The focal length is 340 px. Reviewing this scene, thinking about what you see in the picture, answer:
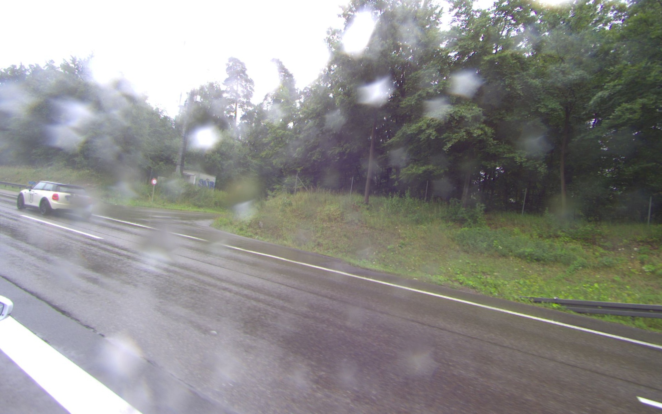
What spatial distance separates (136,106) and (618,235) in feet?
146

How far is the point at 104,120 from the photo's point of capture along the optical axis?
113 ft

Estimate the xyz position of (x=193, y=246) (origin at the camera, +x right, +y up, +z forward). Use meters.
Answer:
(-4.54, -0.94, 11.08)

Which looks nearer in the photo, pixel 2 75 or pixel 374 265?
pixel 374 265

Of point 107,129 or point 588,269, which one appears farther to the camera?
point 107,129

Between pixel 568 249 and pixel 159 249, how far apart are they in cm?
1363

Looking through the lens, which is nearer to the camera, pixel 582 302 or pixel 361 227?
pixel 582 302

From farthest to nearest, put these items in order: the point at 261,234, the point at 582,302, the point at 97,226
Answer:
the point at 261,234
the point at 97,226
the point at 582,302

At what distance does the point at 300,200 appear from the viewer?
71.7 feet

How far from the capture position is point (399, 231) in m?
15.2

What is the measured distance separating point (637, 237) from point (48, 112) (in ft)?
194

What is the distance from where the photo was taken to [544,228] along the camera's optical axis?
14320 mm

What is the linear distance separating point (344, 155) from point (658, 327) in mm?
19127

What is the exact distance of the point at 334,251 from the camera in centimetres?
1431

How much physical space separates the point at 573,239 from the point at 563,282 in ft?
12.0

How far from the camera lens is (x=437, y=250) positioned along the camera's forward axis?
13.4 metres

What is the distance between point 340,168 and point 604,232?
15809mm

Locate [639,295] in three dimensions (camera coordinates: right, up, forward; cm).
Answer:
(867, -215, 961)

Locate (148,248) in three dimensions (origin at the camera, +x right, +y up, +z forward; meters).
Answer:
(-5.00, -0.85, 9.25)

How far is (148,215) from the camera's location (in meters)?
32.6

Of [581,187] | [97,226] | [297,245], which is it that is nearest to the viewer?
[97,226]

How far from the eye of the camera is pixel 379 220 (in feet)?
54.1

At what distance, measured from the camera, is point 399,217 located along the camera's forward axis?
683 inches
